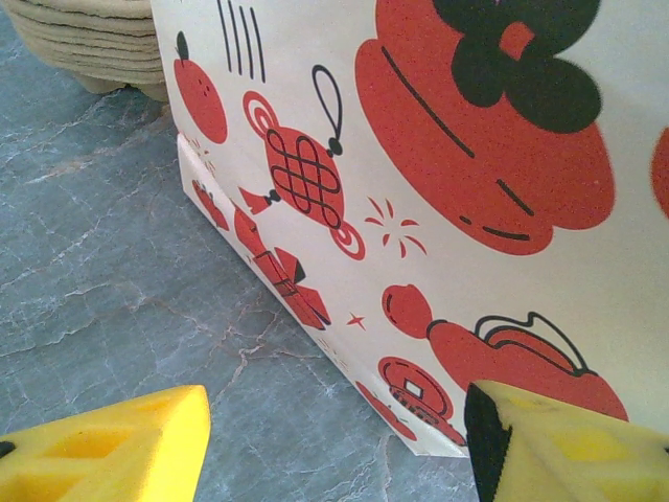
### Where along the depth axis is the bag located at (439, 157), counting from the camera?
0.091 metres

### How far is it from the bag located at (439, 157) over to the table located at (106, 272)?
0.215 metres

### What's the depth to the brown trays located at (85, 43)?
0.218 metres

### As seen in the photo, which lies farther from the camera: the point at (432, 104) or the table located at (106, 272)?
the table located at (106, 272)

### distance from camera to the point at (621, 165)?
0.068 metres

